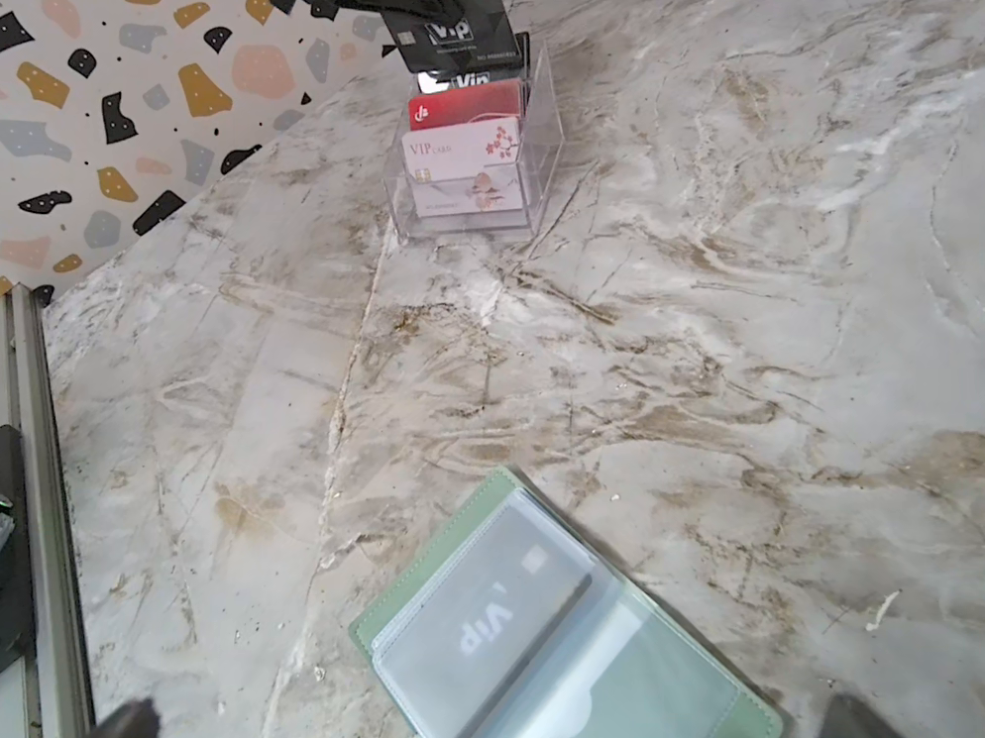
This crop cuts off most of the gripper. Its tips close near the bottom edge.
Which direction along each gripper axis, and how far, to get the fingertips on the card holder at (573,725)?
right by 3.4 centimeters; down by 14.4 centimeters; forward by 10.4 centimeters

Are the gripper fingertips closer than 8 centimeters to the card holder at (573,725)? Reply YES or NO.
NO

